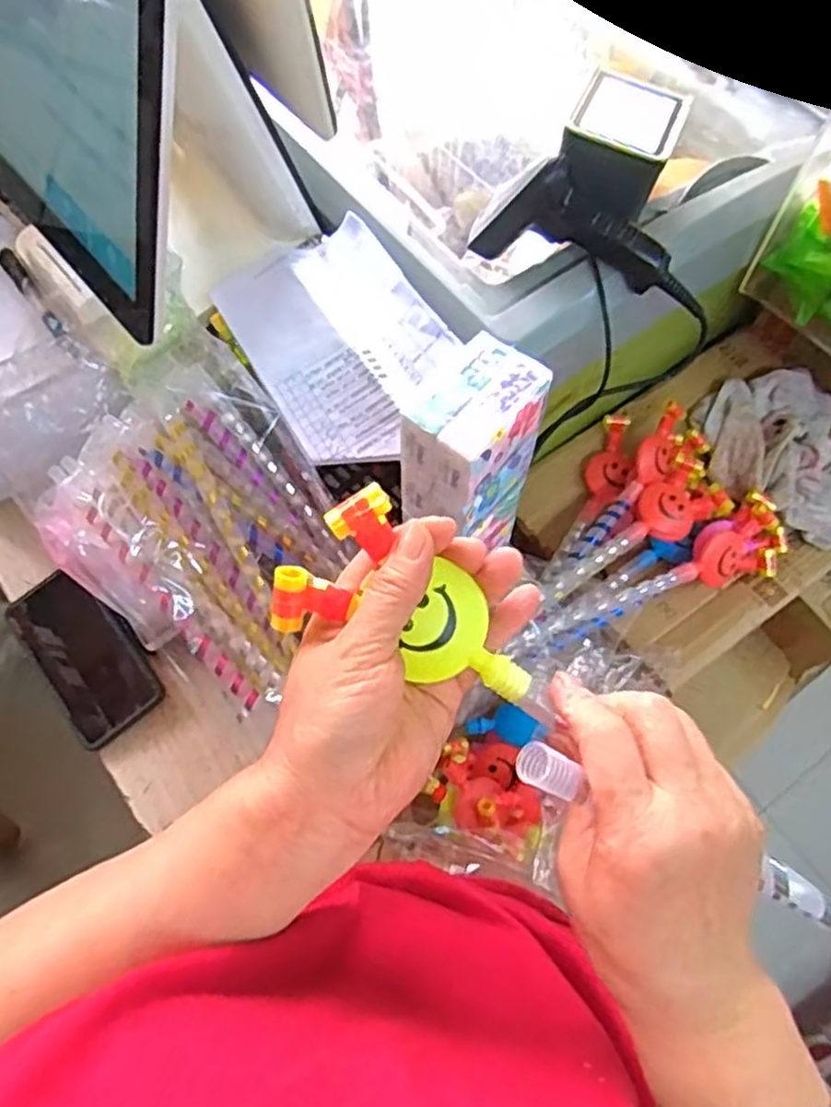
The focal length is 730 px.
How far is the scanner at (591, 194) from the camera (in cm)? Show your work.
Opposite edges: (673, 92), (631, 292)
Real size across the view ≈ 16.1 cm
Size in pixels = √((673 − 631)² + (292 − 92)²) = 204 px
Depth = focal length × real size / size in pixels = 730 × 16.1 / 204 = 57.6 cm
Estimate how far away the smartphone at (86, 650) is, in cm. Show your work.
Opposite edges: (40, 584), (134, 725)
Real size across the view ≈ 13.8 cm
Size in pixels = √((134 − 40)² + (725 − 584)²) = 169 px
Depth = focal length × real size / size in pixels = 730 × 13.8 / 169 = 59.6 cm
